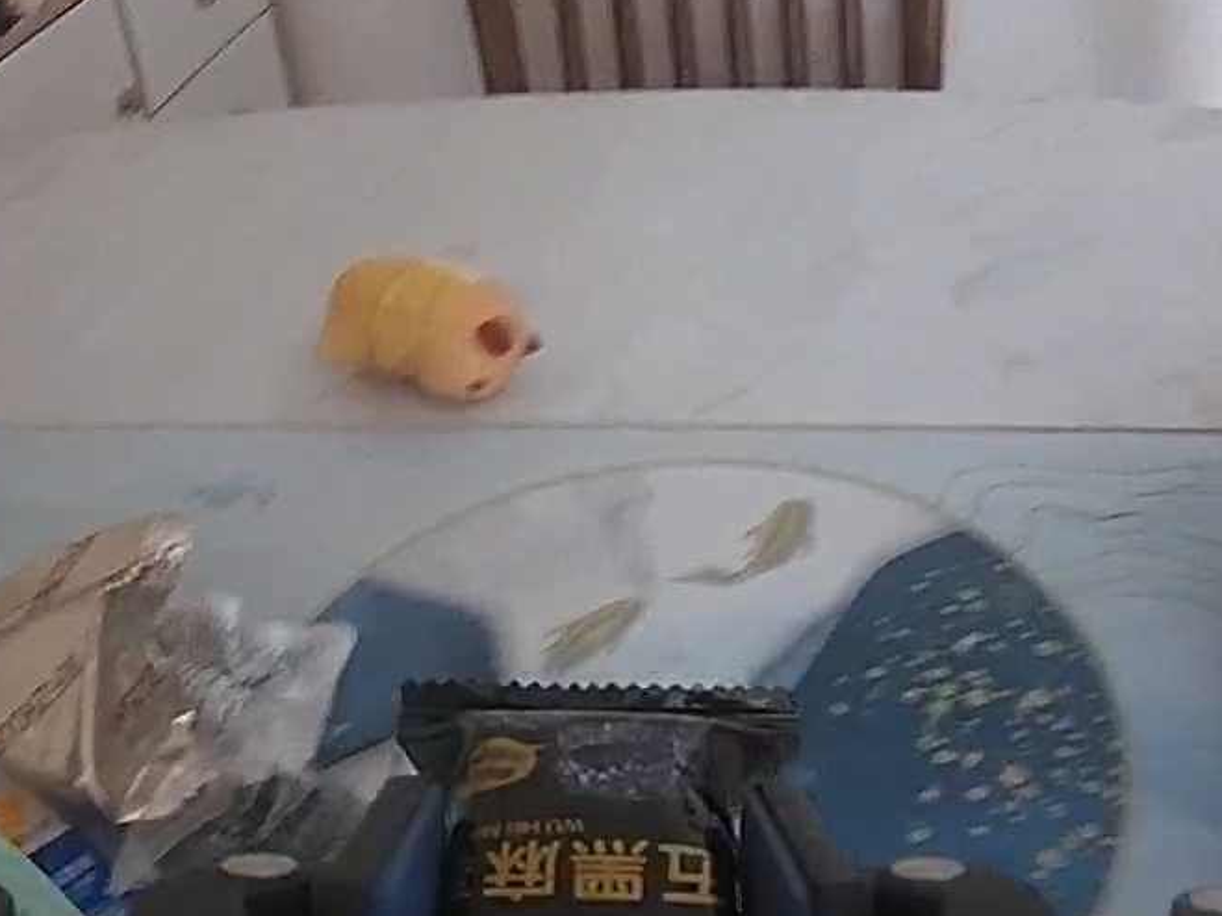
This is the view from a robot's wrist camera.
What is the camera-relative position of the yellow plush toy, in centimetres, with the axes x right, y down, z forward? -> (-6.8, -5.9, 48.8)
